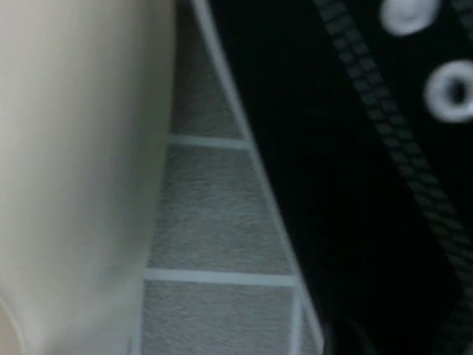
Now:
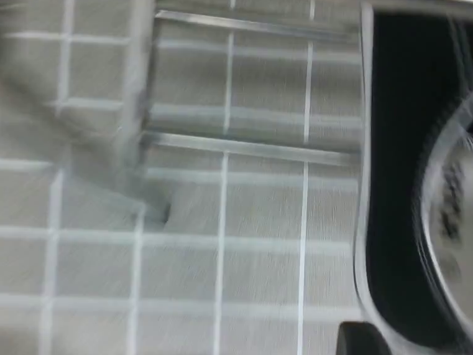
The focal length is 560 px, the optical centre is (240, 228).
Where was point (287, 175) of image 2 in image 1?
out of view
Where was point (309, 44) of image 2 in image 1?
out of view
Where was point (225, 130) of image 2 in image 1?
out of view
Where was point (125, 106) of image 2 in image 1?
out of view
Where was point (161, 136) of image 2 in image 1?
out of view
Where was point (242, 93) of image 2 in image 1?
out of view
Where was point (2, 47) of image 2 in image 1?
out of view
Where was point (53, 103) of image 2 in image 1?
out of view
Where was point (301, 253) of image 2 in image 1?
out of view
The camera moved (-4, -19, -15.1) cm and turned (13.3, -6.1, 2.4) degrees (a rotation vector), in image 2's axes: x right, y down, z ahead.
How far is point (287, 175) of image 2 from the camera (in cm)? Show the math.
Match in image 1: out of view, so can't triangulate
Estimated depth ≈ 35.4 cm
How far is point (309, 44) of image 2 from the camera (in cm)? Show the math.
Match in image 1: out of view, so can't triangulate
Estimated depth ≈ 36.2 cm
